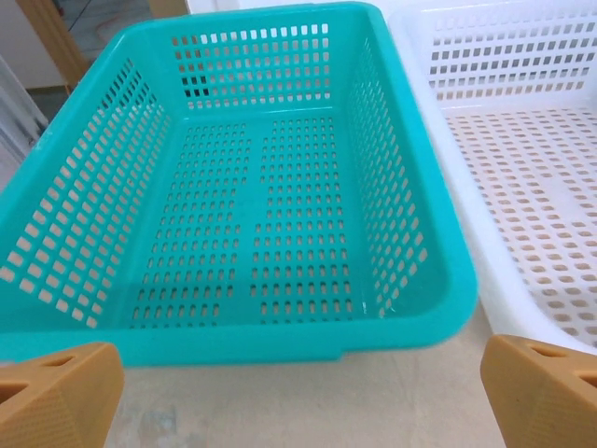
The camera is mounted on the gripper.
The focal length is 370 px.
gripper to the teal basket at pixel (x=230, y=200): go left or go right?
Left
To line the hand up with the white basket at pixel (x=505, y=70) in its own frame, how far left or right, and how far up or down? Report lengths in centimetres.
Right by 21.5 centimetres and up by 4.9 centimetres
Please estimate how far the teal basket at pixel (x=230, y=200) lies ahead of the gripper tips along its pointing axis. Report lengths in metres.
0.245 metres
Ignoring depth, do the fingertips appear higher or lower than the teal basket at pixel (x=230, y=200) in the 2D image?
Lower
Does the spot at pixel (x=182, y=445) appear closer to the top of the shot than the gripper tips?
No
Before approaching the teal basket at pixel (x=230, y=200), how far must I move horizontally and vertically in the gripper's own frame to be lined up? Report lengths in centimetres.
Left by 6.2 centimetres and down by 6.0 centimetres
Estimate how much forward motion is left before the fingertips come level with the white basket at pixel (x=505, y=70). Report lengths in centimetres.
33.6 centimetres
